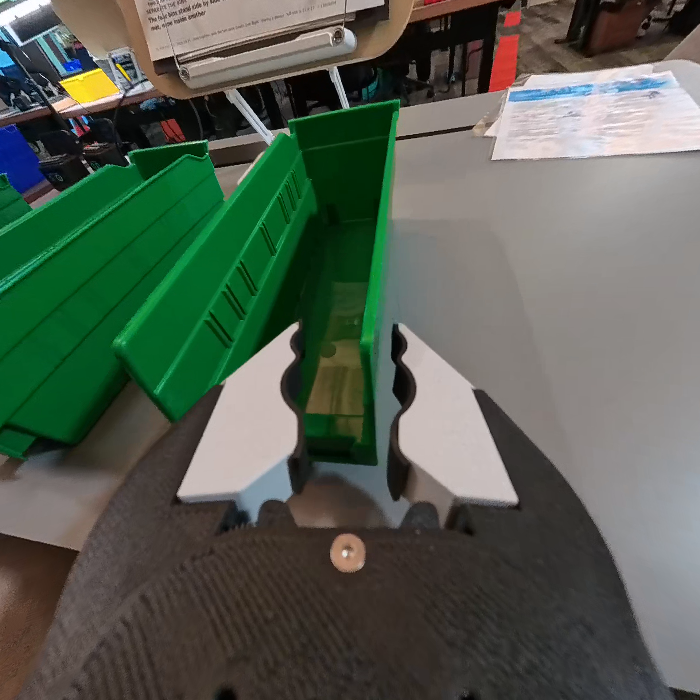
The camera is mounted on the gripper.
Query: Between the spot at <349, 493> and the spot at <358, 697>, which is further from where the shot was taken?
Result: spot at <349, 493>
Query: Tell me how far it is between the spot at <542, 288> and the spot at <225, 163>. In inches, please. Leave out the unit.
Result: 23.6
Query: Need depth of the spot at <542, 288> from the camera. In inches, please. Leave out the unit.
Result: 9.0
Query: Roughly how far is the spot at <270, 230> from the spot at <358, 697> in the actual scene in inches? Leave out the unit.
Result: 9.2
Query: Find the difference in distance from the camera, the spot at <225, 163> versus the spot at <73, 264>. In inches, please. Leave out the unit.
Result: 14.4
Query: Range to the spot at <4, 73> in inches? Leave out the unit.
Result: 114.1
